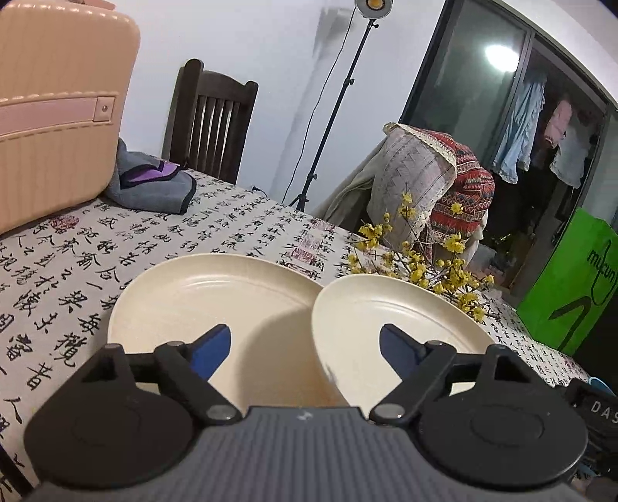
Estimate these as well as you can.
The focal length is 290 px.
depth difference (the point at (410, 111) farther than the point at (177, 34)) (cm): 114.8
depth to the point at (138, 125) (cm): 51.1
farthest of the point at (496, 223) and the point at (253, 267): point at (496, 223)
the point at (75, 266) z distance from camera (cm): 20.3
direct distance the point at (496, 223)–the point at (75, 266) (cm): 389.9
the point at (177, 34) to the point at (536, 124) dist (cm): 280.9
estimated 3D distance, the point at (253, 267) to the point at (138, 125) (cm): 49.9
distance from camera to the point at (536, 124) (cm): 178.5
